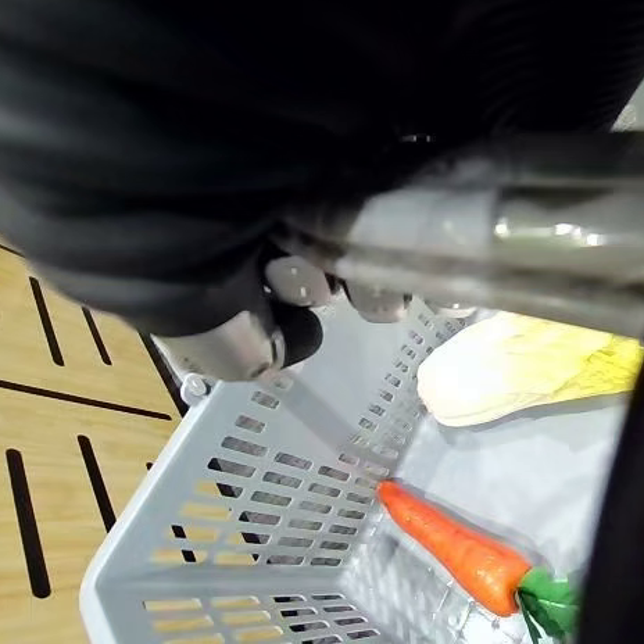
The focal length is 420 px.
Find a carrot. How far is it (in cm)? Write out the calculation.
Location: (489, 568)
Endpoints: (378, 487), (515, 590)
Span in the image = √((515 - 378)² + (590 - 487)²) = 171 px
Physical span ≈ 12.4 cm
Depth = focal length × physical span / span in the image = 420 × 12.4 / 171 = 30.5 cm
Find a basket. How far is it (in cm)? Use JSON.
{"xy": [232, 512], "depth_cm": 25.6}
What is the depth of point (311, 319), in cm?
11.1
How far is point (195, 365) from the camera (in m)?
0.094
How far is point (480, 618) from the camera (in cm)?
28.9
